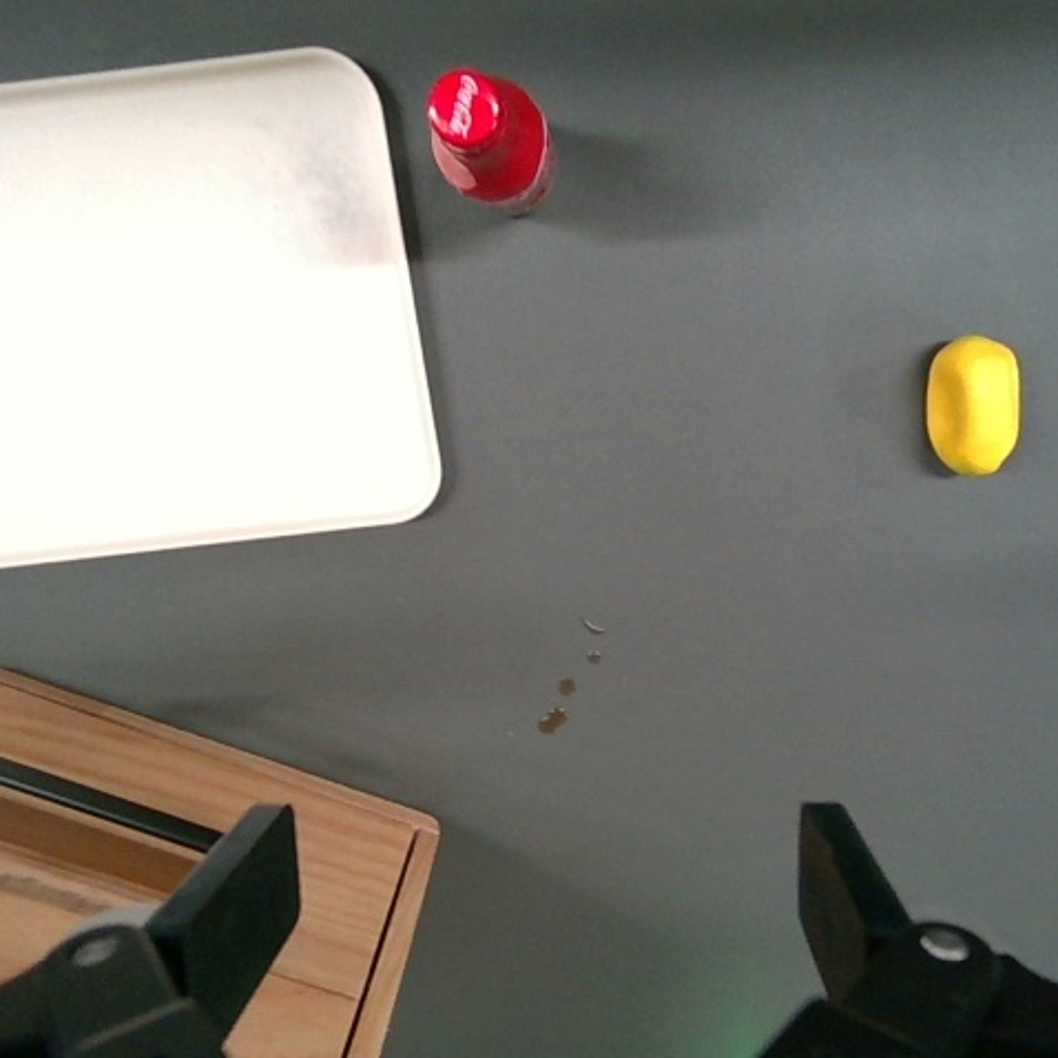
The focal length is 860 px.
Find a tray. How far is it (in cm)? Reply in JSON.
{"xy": [120, 304], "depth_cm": 48.8}
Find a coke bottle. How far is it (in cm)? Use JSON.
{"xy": [488, 140], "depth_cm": 31.7}
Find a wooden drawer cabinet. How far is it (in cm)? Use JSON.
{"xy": [96, 882], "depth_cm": 43.0}
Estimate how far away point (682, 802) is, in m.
0.59
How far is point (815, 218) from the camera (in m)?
0.49
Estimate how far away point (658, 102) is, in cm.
46.7
